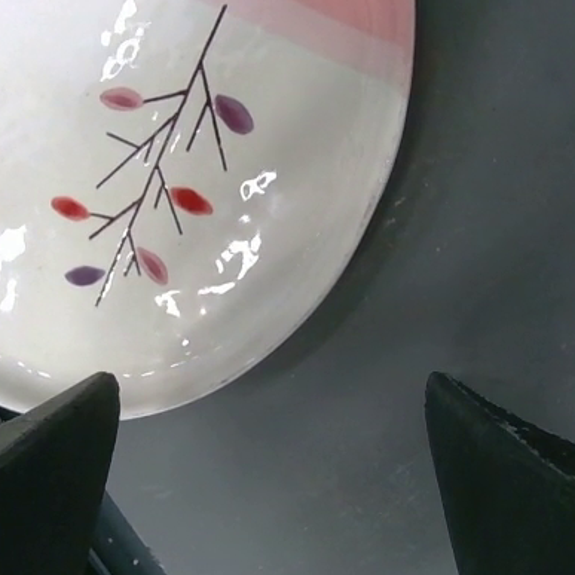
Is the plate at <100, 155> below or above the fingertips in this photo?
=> above
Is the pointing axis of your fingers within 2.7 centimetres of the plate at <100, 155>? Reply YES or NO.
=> NO
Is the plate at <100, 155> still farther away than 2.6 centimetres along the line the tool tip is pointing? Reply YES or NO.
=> YES
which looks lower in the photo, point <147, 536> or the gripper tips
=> point <147, 536>
